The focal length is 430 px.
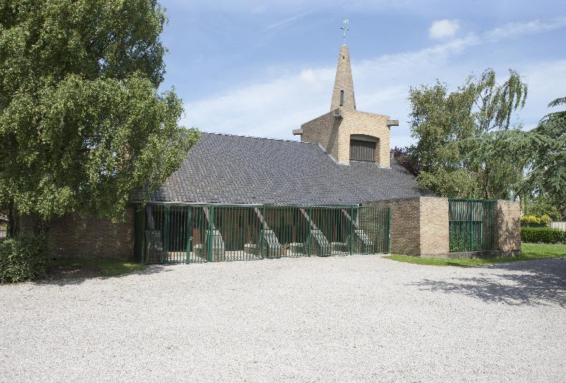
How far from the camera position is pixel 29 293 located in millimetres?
10062

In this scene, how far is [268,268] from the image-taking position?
15.3 metres

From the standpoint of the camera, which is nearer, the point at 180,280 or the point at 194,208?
the point at 180,280

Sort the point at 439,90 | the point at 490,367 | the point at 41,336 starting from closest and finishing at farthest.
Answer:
the point at 490,367 < the point at 41,336 < the point at 439,90

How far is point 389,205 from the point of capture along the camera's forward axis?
20.8 metres

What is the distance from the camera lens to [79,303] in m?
8.97

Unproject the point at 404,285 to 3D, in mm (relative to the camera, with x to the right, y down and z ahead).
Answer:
(3297, 2540, 11633)

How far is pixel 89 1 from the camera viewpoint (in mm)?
11914

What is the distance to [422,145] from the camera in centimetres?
2994

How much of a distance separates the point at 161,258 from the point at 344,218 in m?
8.86

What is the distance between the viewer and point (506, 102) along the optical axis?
97.5 feet

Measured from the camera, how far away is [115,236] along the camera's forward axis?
17484 mm

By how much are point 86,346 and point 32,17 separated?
9.58 metres

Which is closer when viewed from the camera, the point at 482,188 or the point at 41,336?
the point at 41,336

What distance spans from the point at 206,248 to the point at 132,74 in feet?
23.9

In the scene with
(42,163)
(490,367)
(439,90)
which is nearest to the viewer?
(490,367)

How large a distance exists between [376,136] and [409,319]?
75.5 feet

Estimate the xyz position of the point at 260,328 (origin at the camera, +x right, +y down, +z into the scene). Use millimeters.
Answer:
(-368, 2236, 7039)

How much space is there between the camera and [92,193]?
11.6 meters

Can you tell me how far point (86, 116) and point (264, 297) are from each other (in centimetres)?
676

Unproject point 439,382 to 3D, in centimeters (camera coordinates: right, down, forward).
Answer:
(174, 212, 478)

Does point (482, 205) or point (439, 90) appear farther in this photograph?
point (439, 90)

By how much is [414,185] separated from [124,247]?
18.7m
